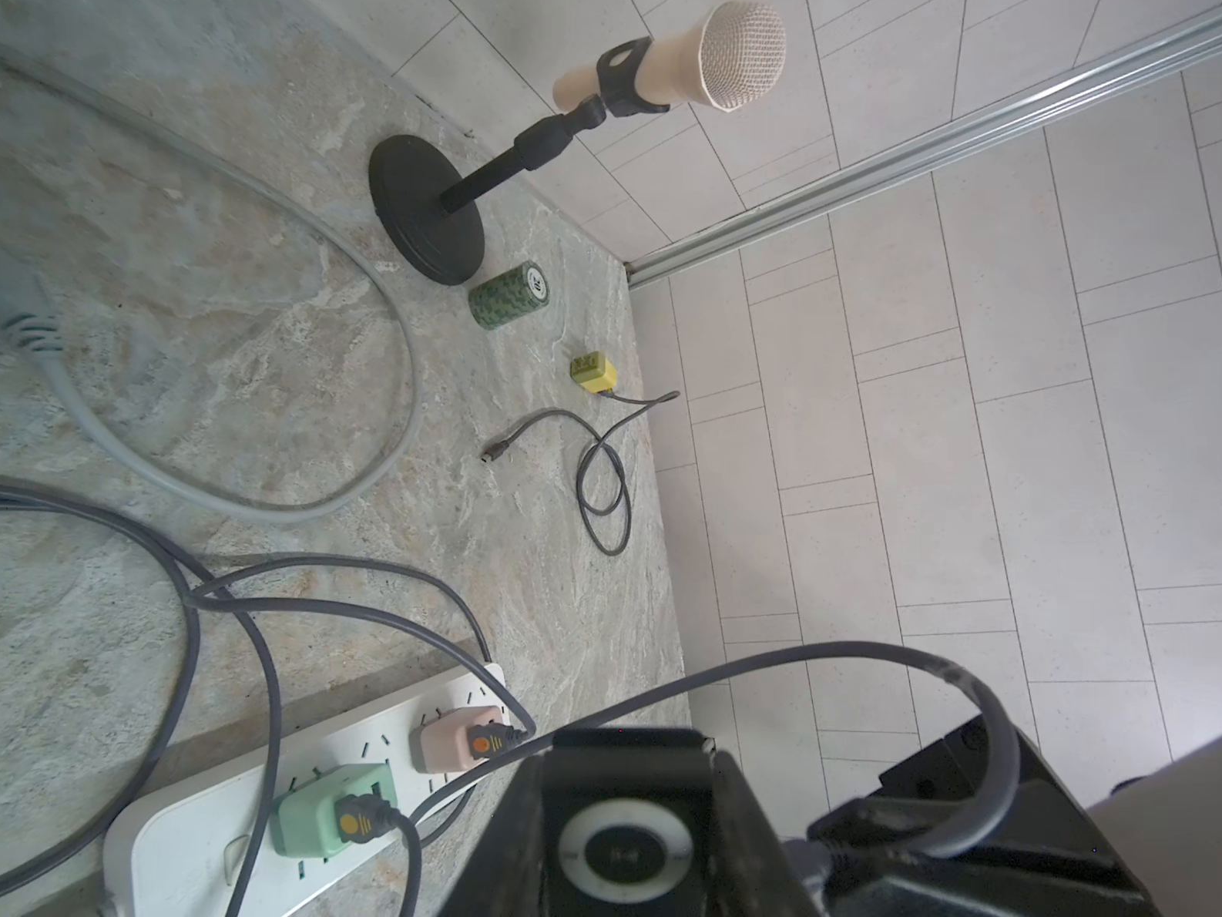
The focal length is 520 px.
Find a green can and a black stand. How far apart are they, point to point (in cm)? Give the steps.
Green can: at (514, 292), depth ≈ 45.7 cm
Black stand: at (421, 193), depth ≈ 42.4 cm
Difference in the image plane ≈ 9.5 cm
Depth difference = 45.7 - 42.4 = 3.3 cm
Straight-line distance = sqrt(difference in the image plane^2 + depth difference^2) = sqrt(9.5^2 + 3.3^2) = 10.1 cm
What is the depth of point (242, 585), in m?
0.282
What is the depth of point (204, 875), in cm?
22.7
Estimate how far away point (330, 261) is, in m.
0.358
